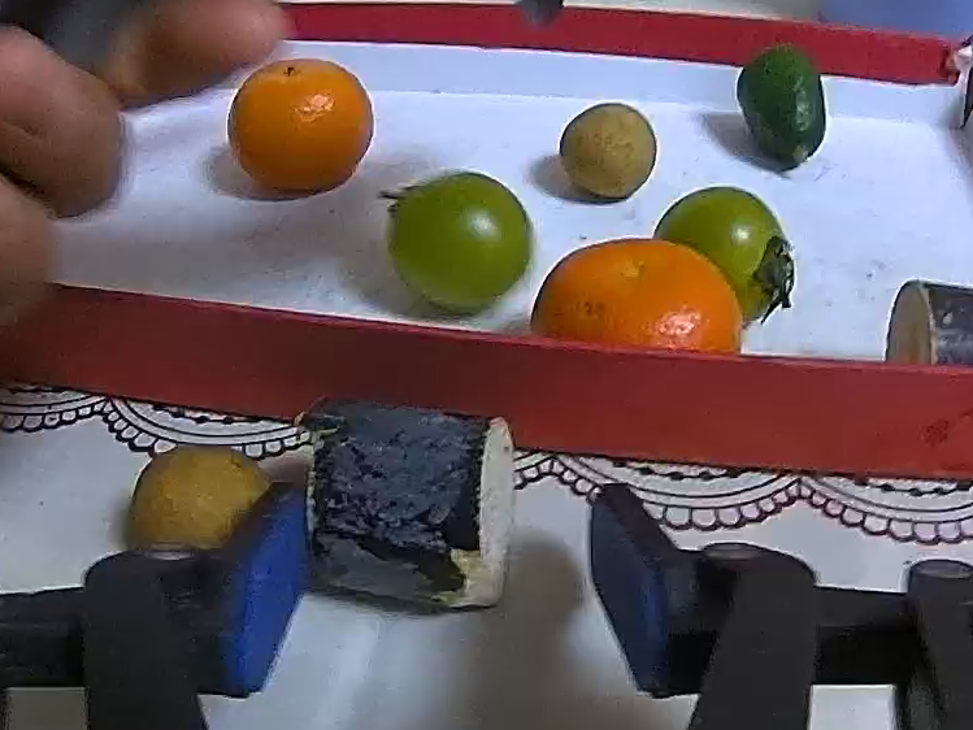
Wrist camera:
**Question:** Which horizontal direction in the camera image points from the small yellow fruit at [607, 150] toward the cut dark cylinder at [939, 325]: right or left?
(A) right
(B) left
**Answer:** A

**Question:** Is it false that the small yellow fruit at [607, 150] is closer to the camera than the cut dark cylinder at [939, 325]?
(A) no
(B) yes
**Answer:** B

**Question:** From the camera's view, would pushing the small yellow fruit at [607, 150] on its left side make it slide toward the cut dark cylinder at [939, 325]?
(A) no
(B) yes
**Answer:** B

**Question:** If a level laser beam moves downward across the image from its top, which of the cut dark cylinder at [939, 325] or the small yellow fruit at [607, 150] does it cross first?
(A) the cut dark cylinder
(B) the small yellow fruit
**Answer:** B

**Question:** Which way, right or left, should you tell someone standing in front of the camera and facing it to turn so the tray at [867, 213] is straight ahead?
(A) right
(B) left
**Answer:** B

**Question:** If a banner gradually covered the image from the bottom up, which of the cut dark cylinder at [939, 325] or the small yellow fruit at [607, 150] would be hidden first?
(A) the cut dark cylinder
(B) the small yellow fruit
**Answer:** A

